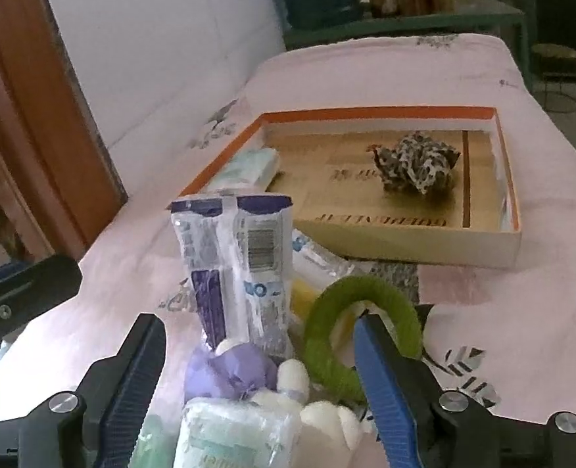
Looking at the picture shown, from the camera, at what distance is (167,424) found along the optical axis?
0.225m

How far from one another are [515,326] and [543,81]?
2.174 metres

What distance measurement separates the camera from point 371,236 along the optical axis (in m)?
0.290

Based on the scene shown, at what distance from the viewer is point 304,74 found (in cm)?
73.9

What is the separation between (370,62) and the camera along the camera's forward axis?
0.699 metres

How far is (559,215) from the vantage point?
11.60 inches

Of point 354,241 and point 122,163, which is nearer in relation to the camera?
point 354,241

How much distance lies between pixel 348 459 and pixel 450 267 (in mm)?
162

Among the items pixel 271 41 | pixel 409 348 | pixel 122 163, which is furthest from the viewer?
pixel 271 41

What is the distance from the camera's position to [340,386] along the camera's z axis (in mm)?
210

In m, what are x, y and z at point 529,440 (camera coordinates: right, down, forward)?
(0.052, 0.044, 0.067)

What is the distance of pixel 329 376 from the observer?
21.3 centimetres

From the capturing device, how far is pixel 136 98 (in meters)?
0.510

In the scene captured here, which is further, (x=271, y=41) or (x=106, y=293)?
(x=271, y=41)

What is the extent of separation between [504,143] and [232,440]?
1.095 ft

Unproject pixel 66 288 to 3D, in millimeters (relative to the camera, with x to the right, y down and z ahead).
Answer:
(-87, 22, 143)

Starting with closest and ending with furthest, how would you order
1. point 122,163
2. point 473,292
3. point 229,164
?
point 473,292, point 229,164, point 122,163

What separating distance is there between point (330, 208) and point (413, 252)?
0.100 metres

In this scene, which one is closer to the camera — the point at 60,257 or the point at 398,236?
the point at 60,257

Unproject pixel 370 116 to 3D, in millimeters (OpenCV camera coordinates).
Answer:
(100, -140, 464)

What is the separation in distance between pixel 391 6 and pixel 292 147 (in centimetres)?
95.5

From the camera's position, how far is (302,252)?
278 millimetres

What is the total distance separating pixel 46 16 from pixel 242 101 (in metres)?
0.399
